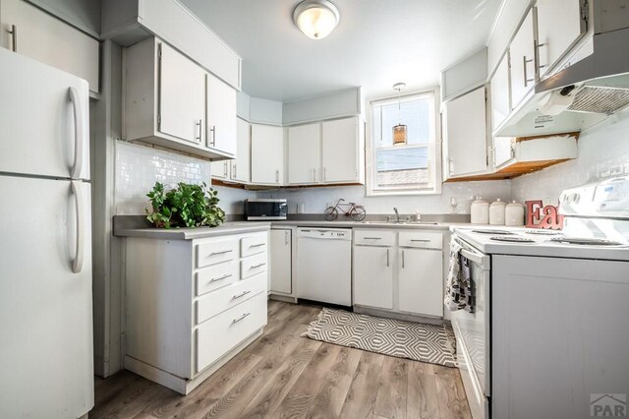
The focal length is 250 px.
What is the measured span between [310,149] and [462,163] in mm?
1764

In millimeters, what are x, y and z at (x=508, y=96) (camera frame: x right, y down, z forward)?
(1363, -790, 1774)

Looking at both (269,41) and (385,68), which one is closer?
(269,41)

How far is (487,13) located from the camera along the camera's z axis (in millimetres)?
1882

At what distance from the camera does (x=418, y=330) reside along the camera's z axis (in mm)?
2330

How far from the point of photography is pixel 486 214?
254 cm

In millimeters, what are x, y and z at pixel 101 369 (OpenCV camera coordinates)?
(-1402, 1052, 1665)

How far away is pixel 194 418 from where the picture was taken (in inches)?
52.2

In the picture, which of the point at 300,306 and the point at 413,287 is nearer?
the point at 413,287

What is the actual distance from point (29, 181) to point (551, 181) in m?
3.07

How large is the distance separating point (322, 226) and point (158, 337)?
1.79 m

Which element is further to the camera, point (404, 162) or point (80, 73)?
point (404, 162)

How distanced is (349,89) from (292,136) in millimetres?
929

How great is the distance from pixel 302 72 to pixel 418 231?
6.76 feet

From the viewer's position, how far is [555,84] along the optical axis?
3.29 feet

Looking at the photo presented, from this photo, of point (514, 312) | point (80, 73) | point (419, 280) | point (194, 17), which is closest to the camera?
point (514, 312)

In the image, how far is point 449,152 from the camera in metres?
2.61

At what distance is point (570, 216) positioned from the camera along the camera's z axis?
4.62ft

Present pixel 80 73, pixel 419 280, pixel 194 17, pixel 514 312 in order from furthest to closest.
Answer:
pixel 419 280
pixel 194 17
pixel 80 73
pixel 514 312

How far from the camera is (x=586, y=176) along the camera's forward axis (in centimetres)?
148

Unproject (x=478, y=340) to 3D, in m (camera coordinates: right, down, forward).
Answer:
(0.75, 0.60, 1.15)

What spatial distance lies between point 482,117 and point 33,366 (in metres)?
3.37

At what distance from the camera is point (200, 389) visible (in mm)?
1555
